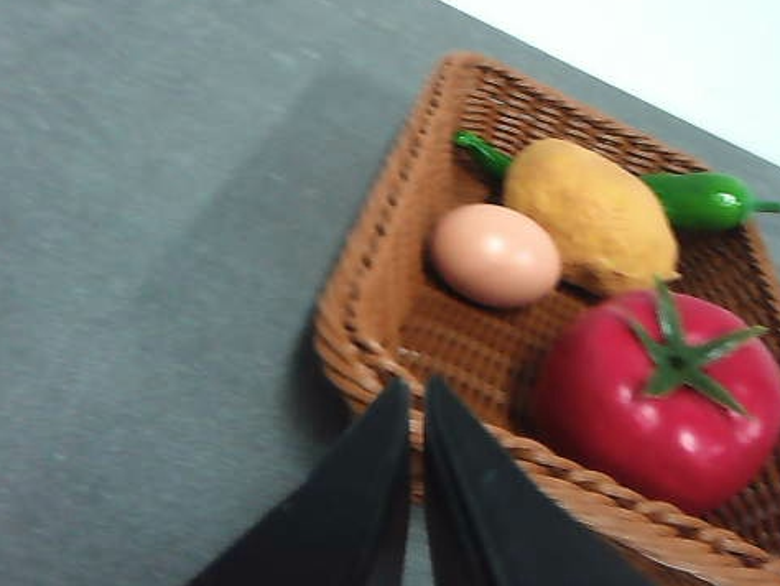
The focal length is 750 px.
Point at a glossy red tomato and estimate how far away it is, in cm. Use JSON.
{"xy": [660, 395], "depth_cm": 23.4}
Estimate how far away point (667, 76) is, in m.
0.721
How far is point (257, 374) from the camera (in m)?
0.265
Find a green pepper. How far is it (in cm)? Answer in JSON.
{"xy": [696, 198], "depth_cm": 39.8}
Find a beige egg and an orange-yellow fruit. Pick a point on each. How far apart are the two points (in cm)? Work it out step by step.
Beige egg: pixel (494, 254), depth ≈ 31.1 cm
Orange-yellow fruit: pixel (589, 214), depth ≈ 34.5 cm
Gap in the image plane ≈ 5.0 cm
Depth gap = 34.5 - 31.1 = 3.4 cm
Total distance = √(gap in the image plane² + depth gap²) = √(5.0² + 3.4²) = 6.0 cm
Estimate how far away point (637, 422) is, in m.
0.232
